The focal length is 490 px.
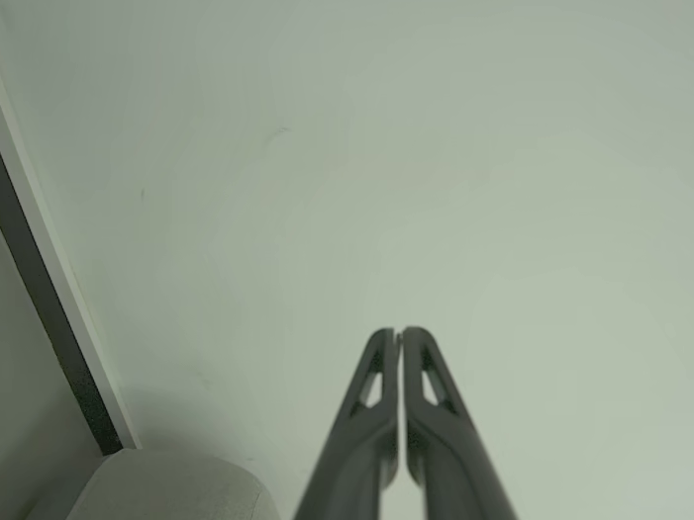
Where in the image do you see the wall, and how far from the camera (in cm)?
[545, 173], 57.2 cm

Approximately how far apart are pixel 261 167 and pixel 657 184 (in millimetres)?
478

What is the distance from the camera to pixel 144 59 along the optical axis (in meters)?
0.556

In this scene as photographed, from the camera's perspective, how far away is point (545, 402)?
2.385 feet

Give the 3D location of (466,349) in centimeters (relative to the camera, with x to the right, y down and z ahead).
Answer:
(17.8, 13.3, 69.8)

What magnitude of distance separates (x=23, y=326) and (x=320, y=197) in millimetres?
456

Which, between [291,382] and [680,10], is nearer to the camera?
[680,10]

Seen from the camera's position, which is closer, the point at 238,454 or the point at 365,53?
the point at 365,53

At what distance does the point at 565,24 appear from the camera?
1.645 feet

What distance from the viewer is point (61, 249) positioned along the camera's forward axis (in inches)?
26.47

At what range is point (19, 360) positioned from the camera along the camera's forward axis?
2.236 ft

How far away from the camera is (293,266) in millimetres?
657

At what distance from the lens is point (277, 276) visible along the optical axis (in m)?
0.667

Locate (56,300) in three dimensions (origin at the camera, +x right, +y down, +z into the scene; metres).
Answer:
(-0.406, 0.058, 0.704)

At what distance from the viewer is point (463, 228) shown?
0.614m

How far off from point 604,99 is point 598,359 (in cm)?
37.2

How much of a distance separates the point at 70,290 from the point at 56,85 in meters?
0.269
